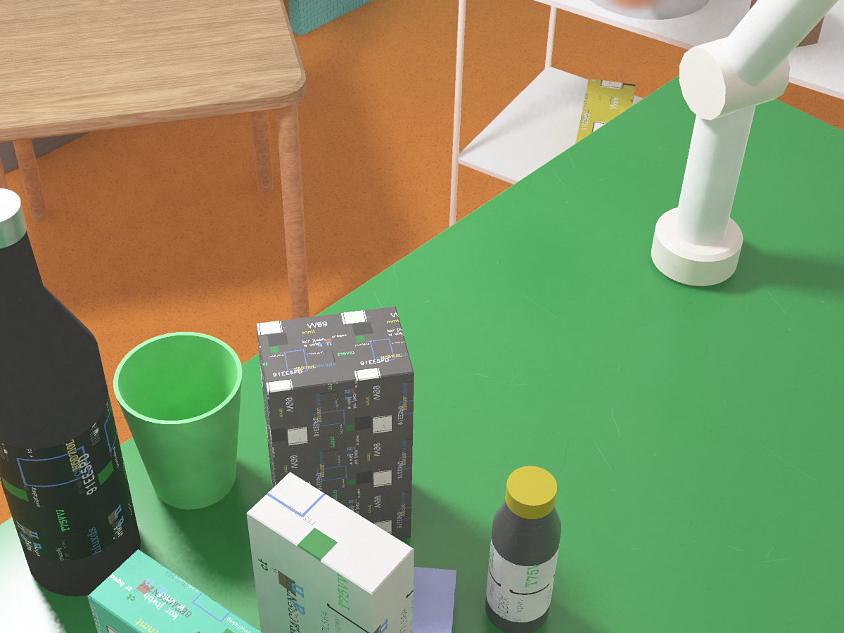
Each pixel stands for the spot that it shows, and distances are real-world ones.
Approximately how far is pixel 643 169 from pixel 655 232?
129 millimetres

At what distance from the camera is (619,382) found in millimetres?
1007

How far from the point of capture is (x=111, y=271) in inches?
81.47

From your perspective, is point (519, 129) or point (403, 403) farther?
point (519, 129)

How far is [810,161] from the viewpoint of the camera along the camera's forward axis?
4.005 feet

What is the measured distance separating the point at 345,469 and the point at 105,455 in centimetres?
15.1

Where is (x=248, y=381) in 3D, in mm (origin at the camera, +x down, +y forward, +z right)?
(50, 1001, -135)

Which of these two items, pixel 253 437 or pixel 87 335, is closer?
pixel 87 335

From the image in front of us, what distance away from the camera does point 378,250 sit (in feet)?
6.955

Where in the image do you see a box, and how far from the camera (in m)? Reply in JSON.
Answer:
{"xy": [342, 410], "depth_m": 0.792}

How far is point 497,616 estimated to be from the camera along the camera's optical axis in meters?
0.837

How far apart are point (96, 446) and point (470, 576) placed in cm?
26.7

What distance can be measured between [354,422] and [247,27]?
1.066 m

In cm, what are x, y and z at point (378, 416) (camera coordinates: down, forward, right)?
(6.2, 80.2, -2.7)

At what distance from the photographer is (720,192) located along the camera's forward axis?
103.6cm

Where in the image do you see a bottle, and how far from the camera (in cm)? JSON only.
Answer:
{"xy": [523, 552], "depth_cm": 78.0}

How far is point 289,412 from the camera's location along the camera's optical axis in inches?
30.83

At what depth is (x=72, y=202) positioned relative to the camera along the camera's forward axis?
219.4 centimetres

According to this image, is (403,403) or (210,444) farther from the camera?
(210,444)
